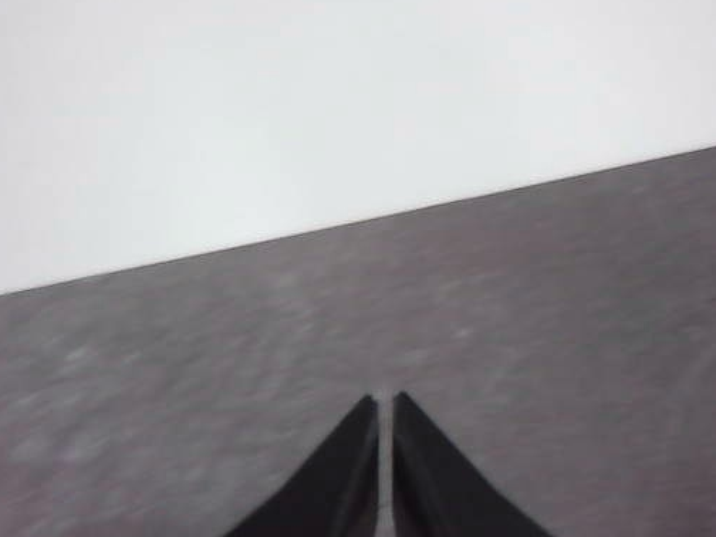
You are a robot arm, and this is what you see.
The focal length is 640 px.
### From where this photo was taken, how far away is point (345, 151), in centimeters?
74.8 centimeters

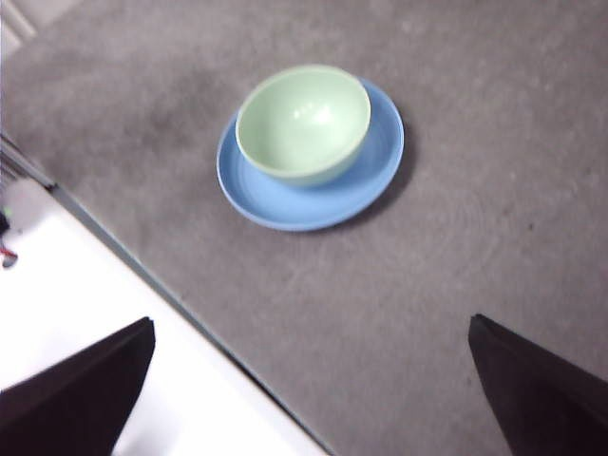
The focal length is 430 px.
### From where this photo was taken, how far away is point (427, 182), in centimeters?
42.6 centimeters

